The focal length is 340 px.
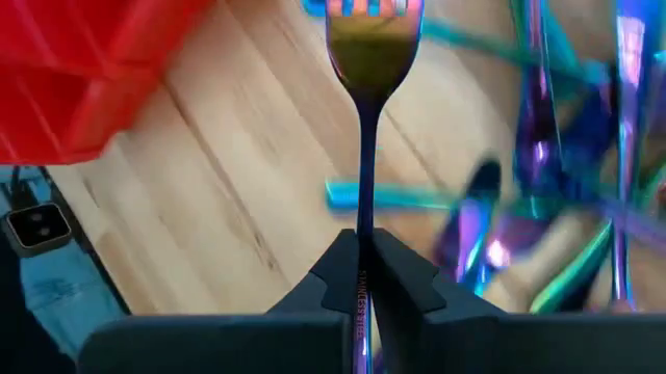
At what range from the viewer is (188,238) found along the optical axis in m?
0.281

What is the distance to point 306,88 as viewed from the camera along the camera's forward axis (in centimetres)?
19.2

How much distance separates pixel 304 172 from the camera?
0.208 m

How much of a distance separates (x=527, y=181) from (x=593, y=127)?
0.106 feet

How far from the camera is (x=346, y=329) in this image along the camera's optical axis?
35 mm

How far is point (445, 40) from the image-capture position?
15.2 cm

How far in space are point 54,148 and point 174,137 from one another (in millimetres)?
86

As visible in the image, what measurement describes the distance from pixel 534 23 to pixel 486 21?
0.059ft

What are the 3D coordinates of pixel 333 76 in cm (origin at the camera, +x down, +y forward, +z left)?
(-6.0, 18.2, 0.0)

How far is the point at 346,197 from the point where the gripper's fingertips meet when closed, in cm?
9.0

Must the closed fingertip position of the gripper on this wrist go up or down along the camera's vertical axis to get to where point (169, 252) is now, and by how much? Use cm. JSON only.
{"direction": "down", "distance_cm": 3.8}

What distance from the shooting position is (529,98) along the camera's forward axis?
0.142 meters

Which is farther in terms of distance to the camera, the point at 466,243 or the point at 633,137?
the point at 466,243

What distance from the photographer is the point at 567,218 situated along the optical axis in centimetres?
14.7

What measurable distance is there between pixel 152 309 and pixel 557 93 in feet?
1.254

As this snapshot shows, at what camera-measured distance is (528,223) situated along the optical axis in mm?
155

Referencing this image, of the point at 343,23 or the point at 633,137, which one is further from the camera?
the point at 633,137

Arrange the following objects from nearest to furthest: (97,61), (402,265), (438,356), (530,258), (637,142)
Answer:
(438,356), (402,265), (637,142), (530,258), (97,61)

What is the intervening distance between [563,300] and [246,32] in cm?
22.0

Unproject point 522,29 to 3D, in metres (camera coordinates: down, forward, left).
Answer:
(-0.065, 0.136, -0.076)

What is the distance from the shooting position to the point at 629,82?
125 mm

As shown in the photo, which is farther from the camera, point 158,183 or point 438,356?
point 158,183

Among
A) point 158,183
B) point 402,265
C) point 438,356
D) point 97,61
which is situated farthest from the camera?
point 158,183

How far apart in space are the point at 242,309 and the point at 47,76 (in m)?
0.240

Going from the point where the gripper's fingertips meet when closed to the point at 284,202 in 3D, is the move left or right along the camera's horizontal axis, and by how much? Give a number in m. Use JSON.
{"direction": "left", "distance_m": 0.043}

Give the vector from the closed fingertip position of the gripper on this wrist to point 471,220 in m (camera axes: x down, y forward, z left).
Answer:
(-0.002, 0.058, -0.057)

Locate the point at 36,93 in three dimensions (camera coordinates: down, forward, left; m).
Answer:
(-0.071, 0.252, 0.225)
